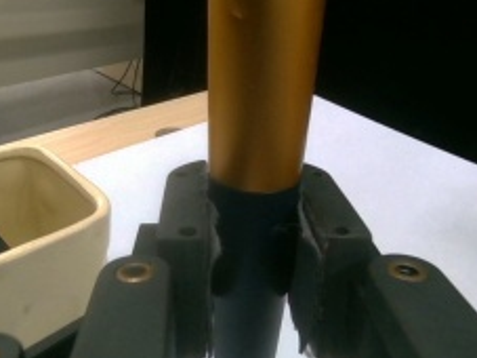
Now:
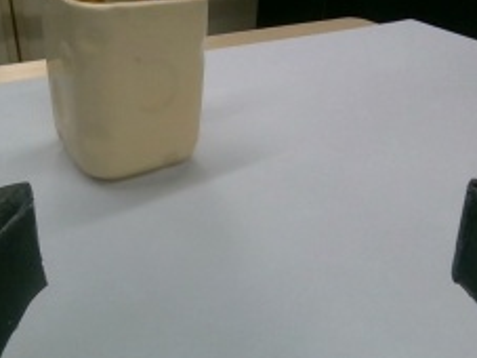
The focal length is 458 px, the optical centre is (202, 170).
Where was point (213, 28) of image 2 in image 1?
[97, 56]
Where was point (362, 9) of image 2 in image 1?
hidden
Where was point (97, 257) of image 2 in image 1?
out of view
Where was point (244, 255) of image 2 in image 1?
out of view
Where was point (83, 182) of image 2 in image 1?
out of view
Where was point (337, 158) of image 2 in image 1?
hidden
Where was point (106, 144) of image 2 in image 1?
out of view
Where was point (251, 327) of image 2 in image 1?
out of view
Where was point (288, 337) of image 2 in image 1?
out of view
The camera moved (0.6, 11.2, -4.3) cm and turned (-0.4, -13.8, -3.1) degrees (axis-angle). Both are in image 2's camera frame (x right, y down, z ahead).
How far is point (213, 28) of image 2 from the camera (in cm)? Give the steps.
Match in image 1: (97, 56)
Lens distortion: small
With the camera's turn undone = (97, 56) rotated by (0.4, 13.8, 3.1) degrees = (215, 53)
Shift in y = 53 - 28 = 25 px
Pixels from centre = 53 - 170 = -117 px
Depth = (focal length * move down - pixels from centre * move ahead) / shift = (458 * 11.2 - (-117) * (-4.3)) / 25 = (5129.6 - 503.1) / 25 = 4626.5 / 25 = 185.1 cm
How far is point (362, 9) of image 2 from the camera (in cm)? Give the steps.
Match in image 1: hidden, so can't triangulate
Depth: about 140.4 cm
